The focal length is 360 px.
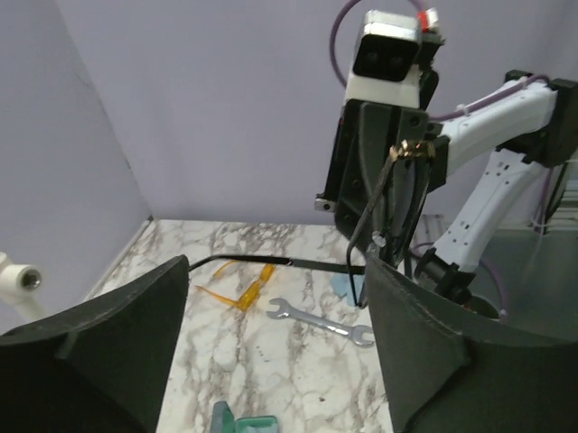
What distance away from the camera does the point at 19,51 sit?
663 mm

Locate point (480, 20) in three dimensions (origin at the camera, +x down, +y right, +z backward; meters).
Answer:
(-0.357, 0.336, -0.623)

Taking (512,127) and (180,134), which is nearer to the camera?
(512,127)

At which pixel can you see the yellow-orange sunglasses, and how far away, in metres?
[247, 299], 0.753 metres

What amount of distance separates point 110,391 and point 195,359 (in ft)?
2.08

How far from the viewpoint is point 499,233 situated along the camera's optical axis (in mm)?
825

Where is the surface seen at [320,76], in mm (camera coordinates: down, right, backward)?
(-303, 59, -739)

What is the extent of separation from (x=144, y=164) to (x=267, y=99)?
16.18 inches

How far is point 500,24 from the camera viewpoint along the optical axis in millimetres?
621

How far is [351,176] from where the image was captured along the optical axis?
0.27 meters

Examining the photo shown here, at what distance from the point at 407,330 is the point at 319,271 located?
71.7 centimetres

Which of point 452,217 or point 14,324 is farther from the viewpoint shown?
point 452,217

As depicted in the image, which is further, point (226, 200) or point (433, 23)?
point (226, 200)

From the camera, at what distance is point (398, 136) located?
0.832ft

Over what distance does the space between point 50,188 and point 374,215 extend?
2.479 feet

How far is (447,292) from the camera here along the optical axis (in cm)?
56.7

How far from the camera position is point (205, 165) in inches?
36.77

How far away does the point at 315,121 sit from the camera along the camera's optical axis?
802 millimetres
